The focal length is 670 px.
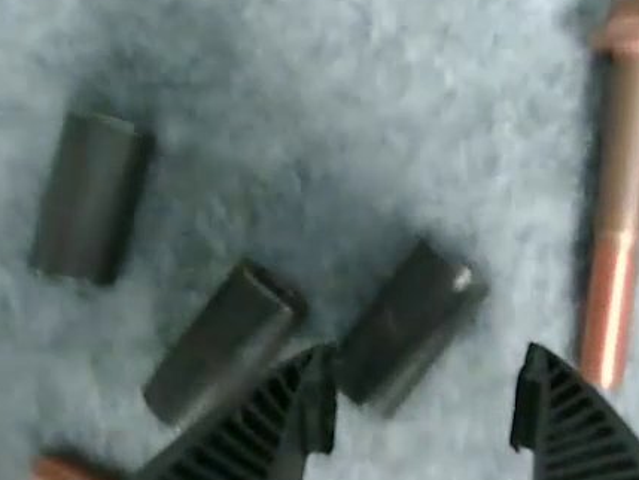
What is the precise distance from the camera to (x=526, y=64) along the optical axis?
131 mm

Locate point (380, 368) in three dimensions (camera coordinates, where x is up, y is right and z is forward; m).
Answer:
(-0.024, 0.012, 0.127)

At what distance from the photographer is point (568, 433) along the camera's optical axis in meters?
0.10

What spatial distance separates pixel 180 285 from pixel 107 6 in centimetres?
6.0

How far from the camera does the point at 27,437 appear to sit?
152 mm

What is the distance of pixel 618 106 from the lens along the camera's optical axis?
0.12 meters

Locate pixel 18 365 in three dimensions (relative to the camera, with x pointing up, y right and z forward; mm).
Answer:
(-27, -64, 152)

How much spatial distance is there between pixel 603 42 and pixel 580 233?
0.120 ft

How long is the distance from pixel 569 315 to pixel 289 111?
70 mm

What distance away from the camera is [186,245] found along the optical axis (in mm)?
145

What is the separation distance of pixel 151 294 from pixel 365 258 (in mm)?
46

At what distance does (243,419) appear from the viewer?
106 millimetres

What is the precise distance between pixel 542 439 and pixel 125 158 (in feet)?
0.30

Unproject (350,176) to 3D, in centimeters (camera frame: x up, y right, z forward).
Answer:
(1.3, 0.6, 13.8)

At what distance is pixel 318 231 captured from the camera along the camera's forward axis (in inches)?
5.49

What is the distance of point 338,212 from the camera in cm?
13.9

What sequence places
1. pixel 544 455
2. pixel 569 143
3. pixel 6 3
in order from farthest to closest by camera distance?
pixel 6 3, pixel 569 143, pixel 544 455

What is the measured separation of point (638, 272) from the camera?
0.417 ft

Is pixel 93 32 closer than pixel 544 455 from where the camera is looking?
No

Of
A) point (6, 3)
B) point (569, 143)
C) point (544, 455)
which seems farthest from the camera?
point (6, 3)

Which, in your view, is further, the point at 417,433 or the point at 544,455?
the point at 417,433

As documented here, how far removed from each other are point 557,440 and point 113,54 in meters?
0.12
